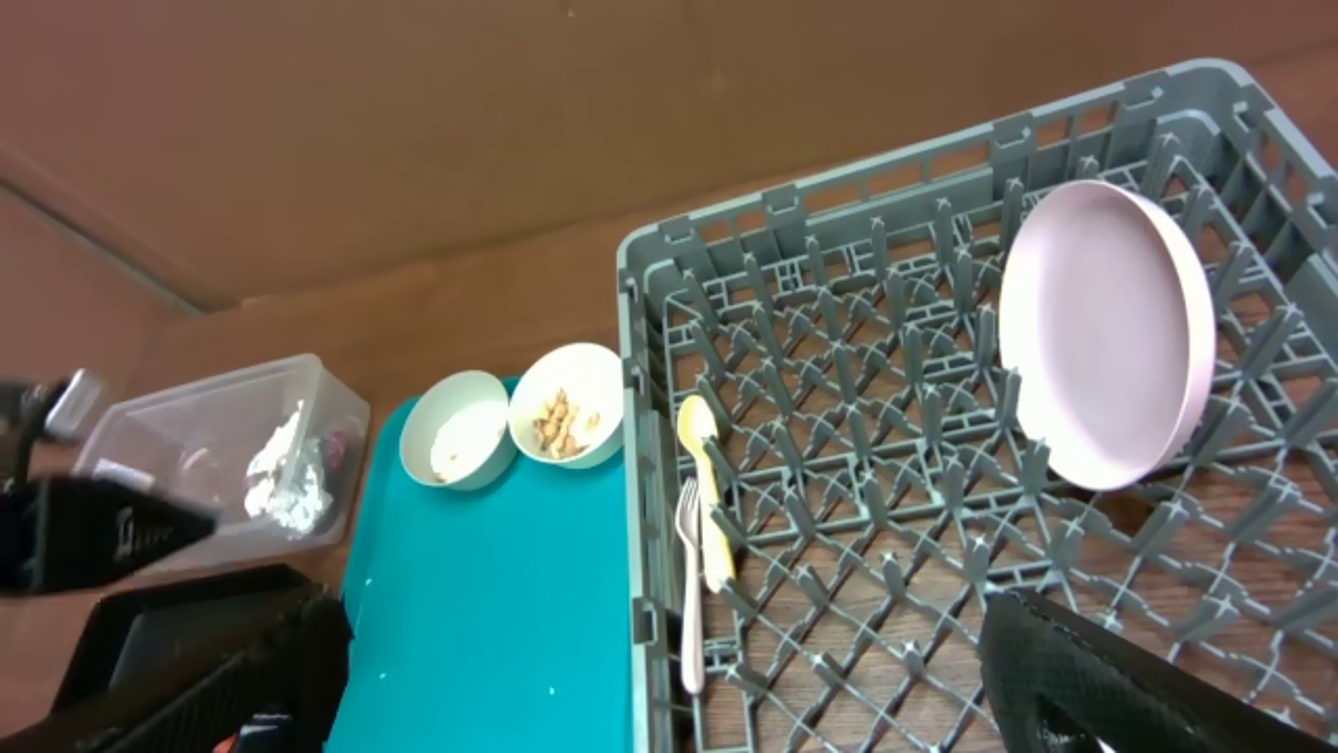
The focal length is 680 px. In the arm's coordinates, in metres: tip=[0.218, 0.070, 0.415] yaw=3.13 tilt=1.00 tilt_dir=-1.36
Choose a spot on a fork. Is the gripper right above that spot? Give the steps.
Fork: at (690, 597)
Spot straight below the gripper: (878, 742)
Error right in the image ~ -0.118 m
Error up in the image ~ 0.096 m
Image right, in the arm's axes = (cos(yaw), sin(yaw)) = (cos(3.13), sin(3.13)) = (-1.000, 0.012)
Image up, in the arm's axes = (-sin(yaw), cos(yaw)) = (-0.012, -1.000)
Move = error right * image right + error up * image up = -0.118 * (-1.000, 0.012) + 0.096 * (-0.012, -1.000) = (0.117, -0.097) m
Target = tip + move = (0.218, 0.070) + (0.117, -0.097) = (0.335, -0.027) m
Distance to move = sqrt(0.117**2 + (-0.097)**2) = 0.152 m
Lined up (within 0.02 m)? 0.152 >= 0.02, so no
